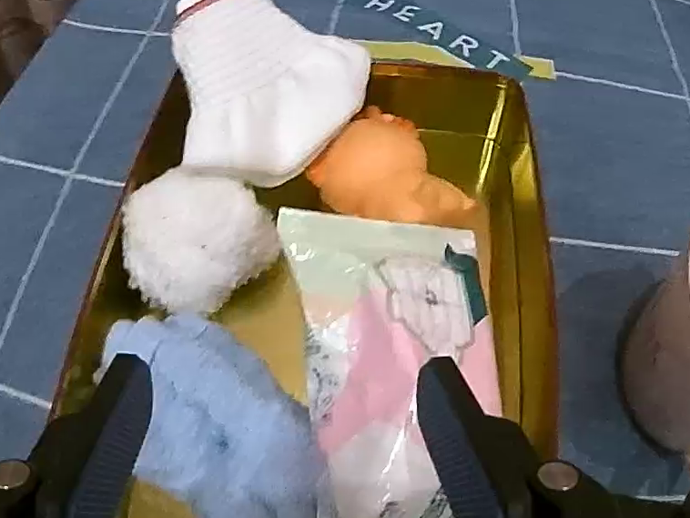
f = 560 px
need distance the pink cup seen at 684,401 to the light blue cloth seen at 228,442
Straight line: 171 millimeters.

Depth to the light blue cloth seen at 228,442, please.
The camera is 188 millimeters from the light blue cloth seen at 228,442.

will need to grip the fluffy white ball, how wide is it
64 millimeters

